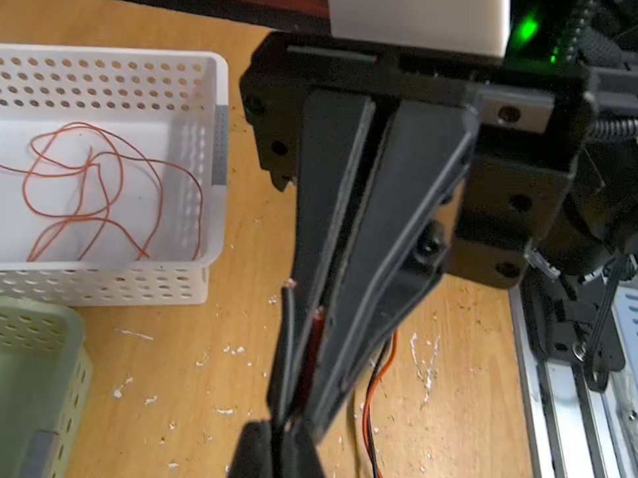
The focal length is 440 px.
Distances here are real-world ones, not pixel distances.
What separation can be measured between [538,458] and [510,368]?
2.37 inches

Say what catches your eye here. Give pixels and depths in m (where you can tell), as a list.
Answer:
- paired black-and-orange cable (370, 409)
- white basket (59, 51): 0.360 m

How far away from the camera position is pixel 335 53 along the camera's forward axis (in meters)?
0.133

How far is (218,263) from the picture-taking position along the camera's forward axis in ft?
1.256

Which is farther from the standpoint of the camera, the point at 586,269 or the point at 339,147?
the point at 586,269

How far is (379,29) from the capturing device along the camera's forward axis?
5.11 inches

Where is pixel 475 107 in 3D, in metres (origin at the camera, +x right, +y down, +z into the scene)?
(0.040, -0.032, 0.117)

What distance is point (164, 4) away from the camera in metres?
0.590

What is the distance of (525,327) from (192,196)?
0.309 meters

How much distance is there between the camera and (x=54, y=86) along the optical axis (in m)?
0.388

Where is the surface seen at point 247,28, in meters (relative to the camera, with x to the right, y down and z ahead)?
(-0.091, -0.252, 0.538)

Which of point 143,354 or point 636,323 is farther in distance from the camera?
point 636,323

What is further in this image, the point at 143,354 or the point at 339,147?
the point at 143,354

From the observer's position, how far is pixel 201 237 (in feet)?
1.246

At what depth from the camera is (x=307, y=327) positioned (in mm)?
102

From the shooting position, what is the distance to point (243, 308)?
1.207 feet

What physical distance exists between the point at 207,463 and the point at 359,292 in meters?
0.263

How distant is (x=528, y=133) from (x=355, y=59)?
5.4 cm
